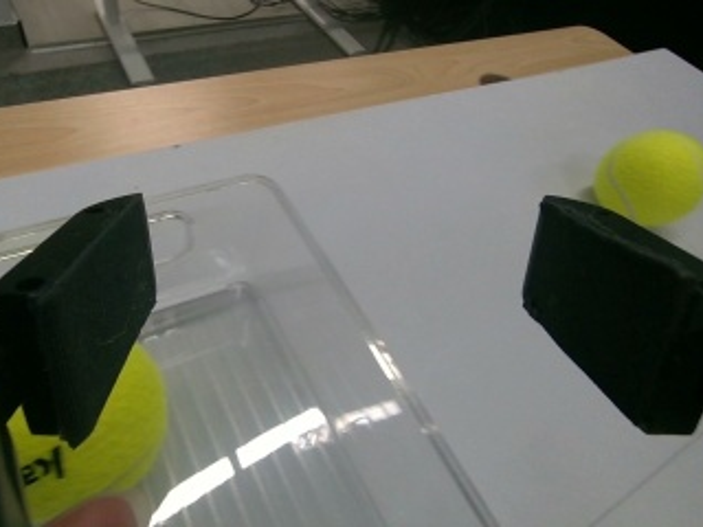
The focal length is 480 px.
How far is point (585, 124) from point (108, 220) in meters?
0.46

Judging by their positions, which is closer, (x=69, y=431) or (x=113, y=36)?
(x=69, y=431)

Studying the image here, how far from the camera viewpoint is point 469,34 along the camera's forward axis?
61.08 inches

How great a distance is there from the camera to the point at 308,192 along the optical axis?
1.021ft

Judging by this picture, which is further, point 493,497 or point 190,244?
point 190,244

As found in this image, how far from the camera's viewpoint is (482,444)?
229mm

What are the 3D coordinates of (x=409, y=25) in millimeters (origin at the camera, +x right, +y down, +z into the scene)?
(233, -975, 1968)

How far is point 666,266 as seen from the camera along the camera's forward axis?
74 millimetres

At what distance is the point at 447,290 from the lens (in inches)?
11.19

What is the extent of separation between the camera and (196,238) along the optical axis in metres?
0.27

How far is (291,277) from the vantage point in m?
0.27

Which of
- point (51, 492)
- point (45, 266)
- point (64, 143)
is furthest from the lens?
point (64, 143)

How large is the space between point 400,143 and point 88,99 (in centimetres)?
24.4

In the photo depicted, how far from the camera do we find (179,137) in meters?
0.35

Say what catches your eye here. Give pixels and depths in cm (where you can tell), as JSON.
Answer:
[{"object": "tray", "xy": [277, 198], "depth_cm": 19.7}, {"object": "ball", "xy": [102, 431]}]

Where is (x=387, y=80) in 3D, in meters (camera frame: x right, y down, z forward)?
(0.034, -0.178, 0.465)

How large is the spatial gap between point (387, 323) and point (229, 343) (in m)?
0.09

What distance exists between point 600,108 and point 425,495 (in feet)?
1.36
